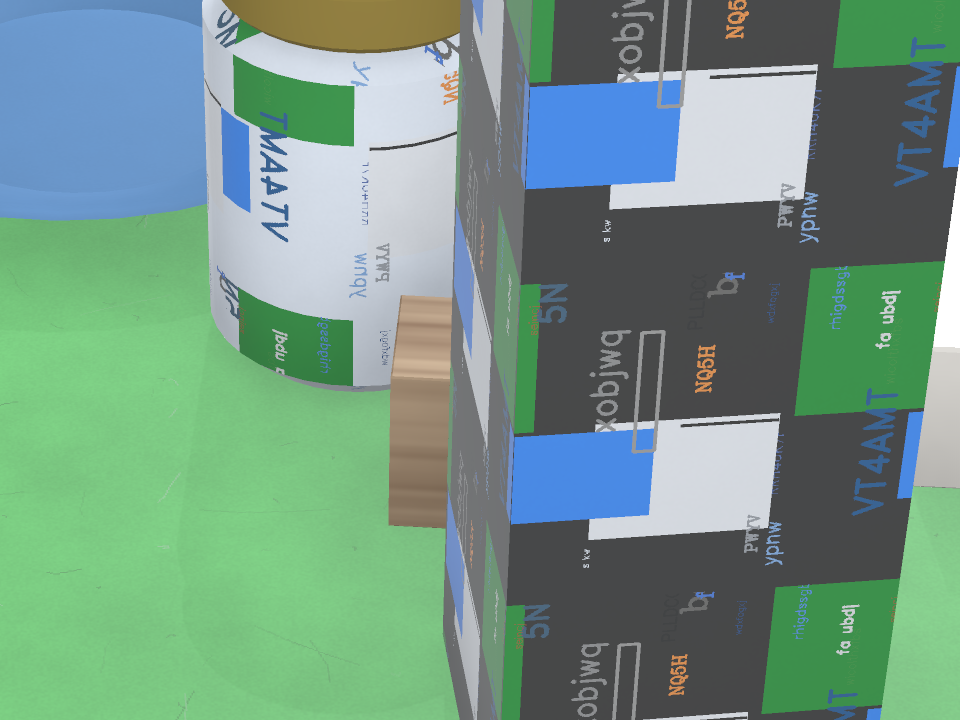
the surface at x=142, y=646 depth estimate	23.8 inches
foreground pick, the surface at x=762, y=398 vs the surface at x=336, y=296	the surface at x=762, y=398
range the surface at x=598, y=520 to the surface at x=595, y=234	2.2 inches
